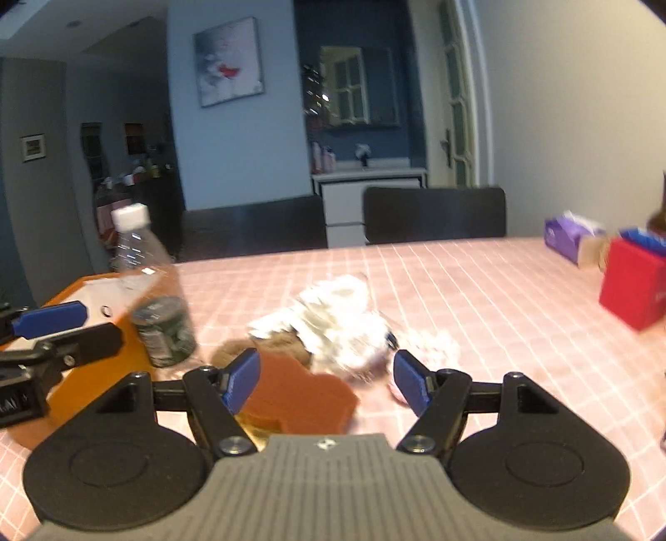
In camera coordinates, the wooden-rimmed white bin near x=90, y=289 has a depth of 16.3 inches.
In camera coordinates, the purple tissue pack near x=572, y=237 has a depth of 20.6 inches.
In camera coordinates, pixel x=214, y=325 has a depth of 18.3 inches.
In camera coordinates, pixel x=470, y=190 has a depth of 29.2 inches.
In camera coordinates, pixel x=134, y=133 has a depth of 101.9 inches.
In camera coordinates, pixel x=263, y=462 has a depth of 2.0 inches.
